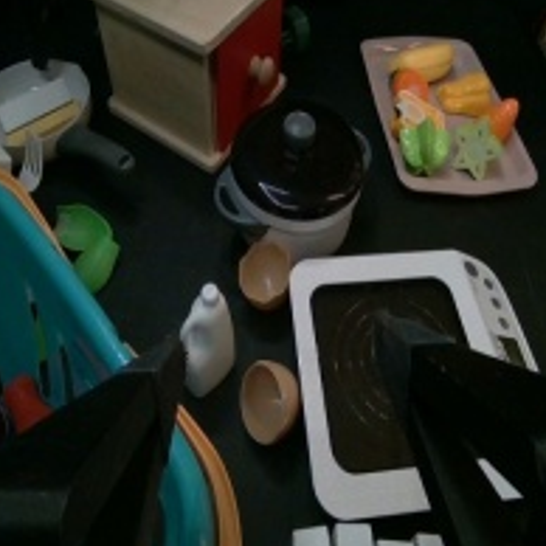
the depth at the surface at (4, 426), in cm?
Maybe 28.6 cm.
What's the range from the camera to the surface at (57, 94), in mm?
444 mm or so.
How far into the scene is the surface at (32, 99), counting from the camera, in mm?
Somewhere near 436 mm.
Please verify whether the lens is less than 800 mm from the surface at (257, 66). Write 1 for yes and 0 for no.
1
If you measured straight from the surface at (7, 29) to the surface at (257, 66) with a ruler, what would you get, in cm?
My estimate is 35.9 cm.
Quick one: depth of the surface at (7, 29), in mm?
Roughly 571 mm.
